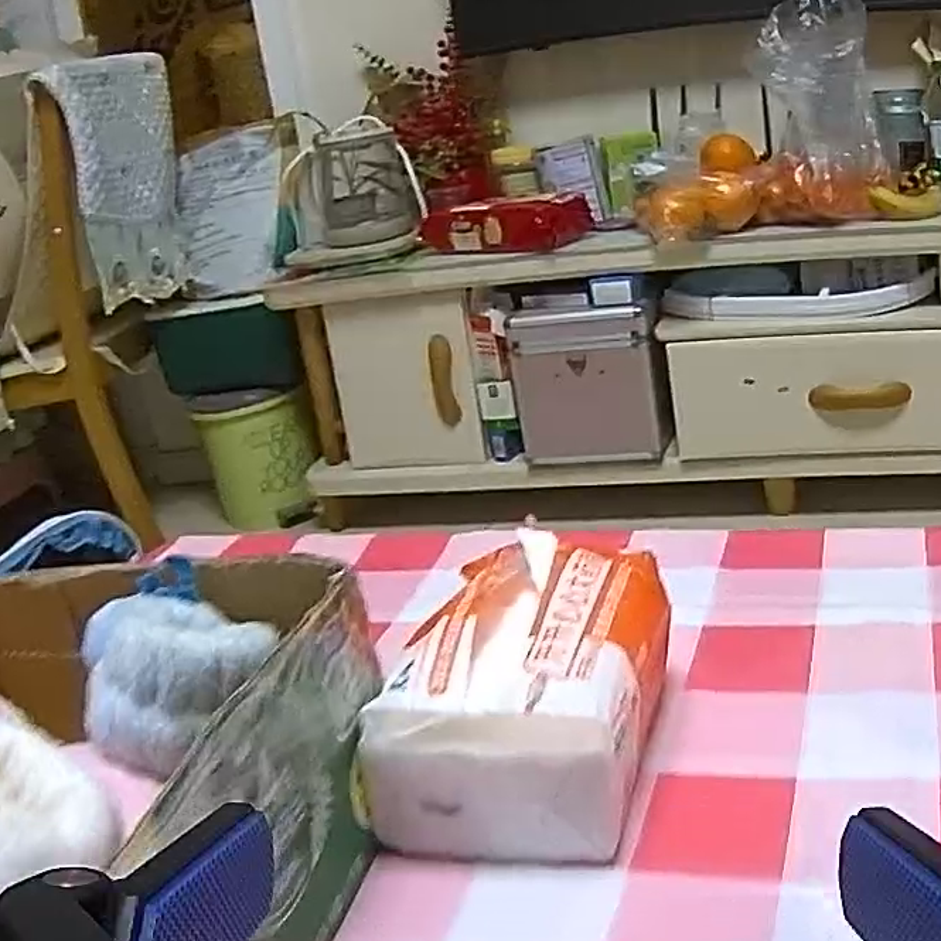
Grasp planning: width of the orange-white tissue pack? I need it in centimeters.
about 9.4 cm
What's the distance from my viewpoint to the box at 34,624? I need it in centimeters.
about 41.5 cm
How far is the orange-white tissue pack at 505,733 located from the box at 34,624? I need it in centimeters.
about 21.5 cm
